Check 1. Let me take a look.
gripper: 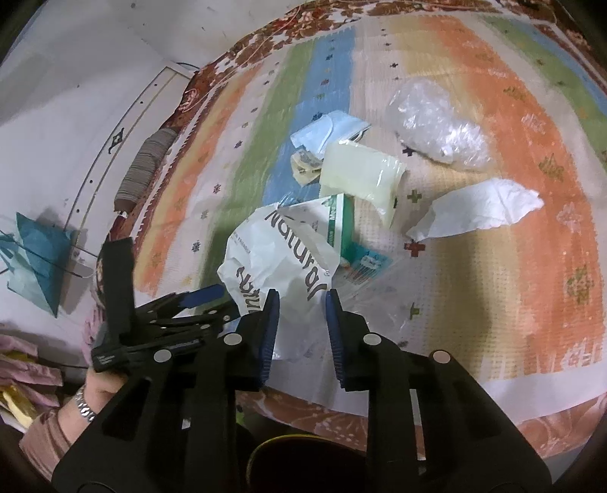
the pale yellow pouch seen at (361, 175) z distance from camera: 0.21 m
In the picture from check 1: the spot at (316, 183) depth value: 0.29 m
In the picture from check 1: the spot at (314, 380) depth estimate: 0.19 m
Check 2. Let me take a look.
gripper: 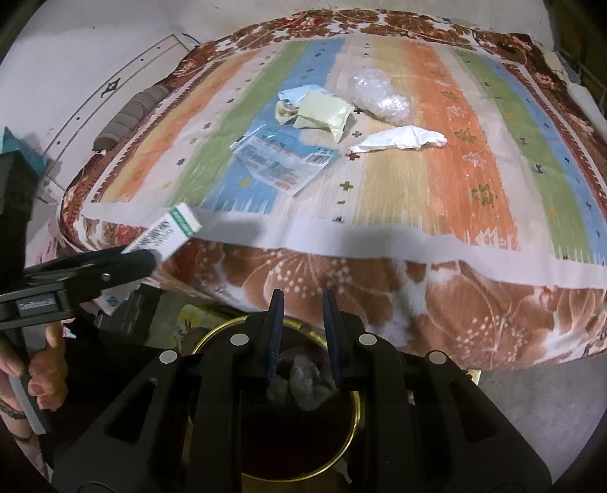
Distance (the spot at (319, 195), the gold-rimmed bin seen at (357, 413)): 0.27 m
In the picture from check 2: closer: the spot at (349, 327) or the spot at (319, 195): the spot at (349, 327)
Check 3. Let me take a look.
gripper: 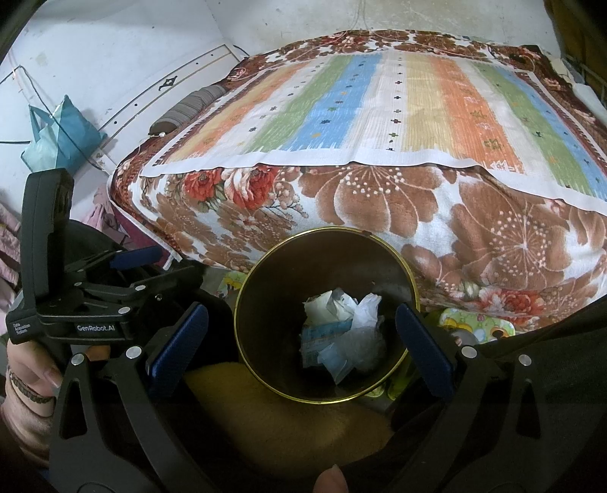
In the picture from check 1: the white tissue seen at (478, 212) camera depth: 0.16 m
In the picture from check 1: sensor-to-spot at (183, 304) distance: 0.24 m
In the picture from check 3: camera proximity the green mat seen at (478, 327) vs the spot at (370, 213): the spot at (370, 213)
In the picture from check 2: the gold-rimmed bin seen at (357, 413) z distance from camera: 0.21 m
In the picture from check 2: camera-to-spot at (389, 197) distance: 0.26 m
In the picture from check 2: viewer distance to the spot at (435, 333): 0.20 m
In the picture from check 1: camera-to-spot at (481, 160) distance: 0.16 m
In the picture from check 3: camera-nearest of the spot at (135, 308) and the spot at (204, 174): the spot at (135, 308)
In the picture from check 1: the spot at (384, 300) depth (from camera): 0.19 m
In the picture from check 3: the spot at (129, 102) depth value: 0.79 m
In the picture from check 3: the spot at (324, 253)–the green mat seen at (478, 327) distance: 0.40 m
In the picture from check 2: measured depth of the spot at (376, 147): 0.29 m
